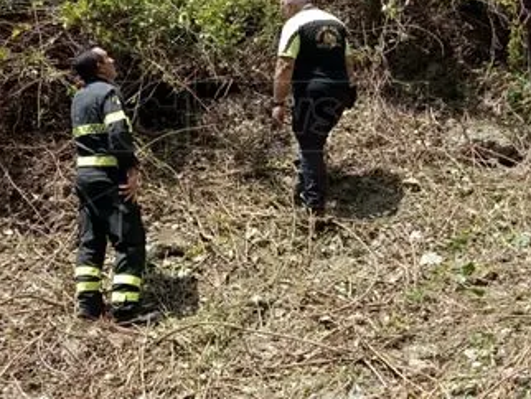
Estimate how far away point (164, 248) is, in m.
5.828
